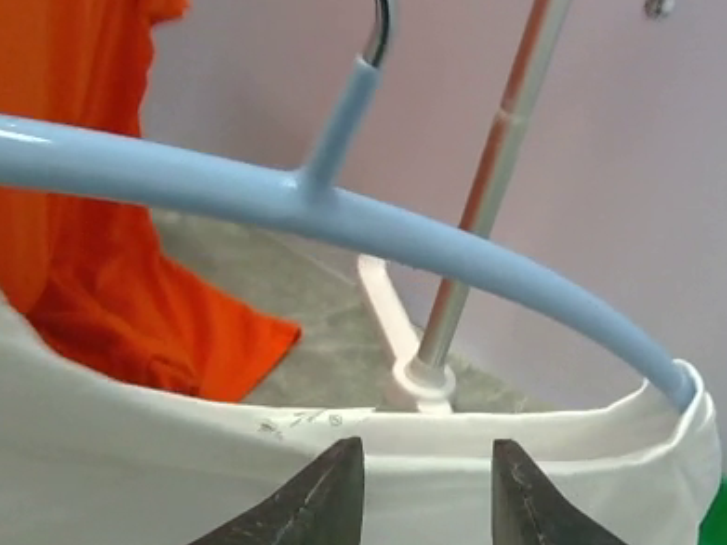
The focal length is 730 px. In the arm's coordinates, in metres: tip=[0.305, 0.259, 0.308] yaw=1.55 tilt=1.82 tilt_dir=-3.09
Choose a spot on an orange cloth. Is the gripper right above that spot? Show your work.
Orange cloth: pixel (28, 23)
Where the gripper would land: (423, 459)
Offset right in the picture ≈ -0.218 m
Offset up in the picture ≈ 0.296 m
Picture right, in the arm's axes = (cos(yaw), sin(yaw)) = (cos(1.55), sin(1.55)) = (0.021, 1.000)
Picture up, in the arm's axes = (-sin(yaw), cos(yaw)) = (-1.000, 0.021)
Move = offset right × picture right + offset up × picture up = -0.218 × (0.021, 1.000) + 0.296 × (-1.000, 0.021) = (-0.301, -0.212) m
Goal = tip + move = (0.305, 0.259) + (-0.301, -0.212) = (0.004, 0.047) m
Distance to move = √((-0.301)² + (-0.212)²) = 0.368 m
Lined up (within 0.02 m)? 0.368 ≥ 0.02, so no
